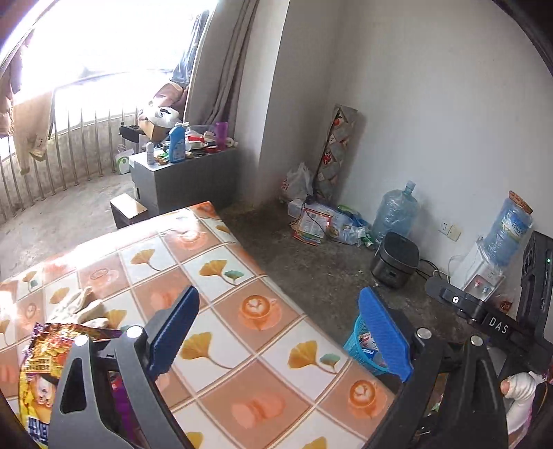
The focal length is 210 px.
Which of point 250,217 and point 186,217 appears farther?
point 250,217

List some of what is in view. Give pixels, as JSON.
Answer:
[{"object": "snack wrapper", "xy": [45, 366]}]

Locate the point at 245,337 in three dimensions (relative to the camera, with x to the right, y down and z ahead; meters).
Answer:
(-0.042, 0.142, 0.263)

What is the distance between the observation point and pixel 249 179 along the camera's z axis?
1.386m

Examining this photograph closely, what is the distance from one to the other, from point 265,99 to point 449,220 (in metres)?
1.443

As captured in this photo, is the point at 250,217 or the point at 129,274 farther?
the point at 250,217

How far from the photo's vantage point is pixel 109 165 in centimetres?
162.8

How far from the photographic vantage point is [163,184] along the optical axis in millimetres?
900

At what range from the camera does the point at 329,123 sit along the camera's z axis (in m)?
1.445

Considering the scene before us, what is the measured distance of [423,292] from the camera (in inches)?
41.55

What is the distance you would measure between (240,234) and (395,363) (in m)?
1.185

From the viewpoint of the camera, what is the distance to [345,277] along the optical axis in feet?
3.527

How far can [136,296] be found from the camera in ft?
0.895

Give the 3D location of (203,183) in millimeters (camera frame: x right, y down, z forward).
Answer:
(-413, -277, 1129)

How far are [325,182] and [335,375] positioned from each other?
1454mm

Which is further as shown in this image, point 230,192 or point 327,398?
point 230,192

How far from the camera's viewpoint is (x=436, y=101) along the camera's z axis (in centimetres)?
88.2

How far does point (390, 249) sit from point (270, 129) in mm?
983
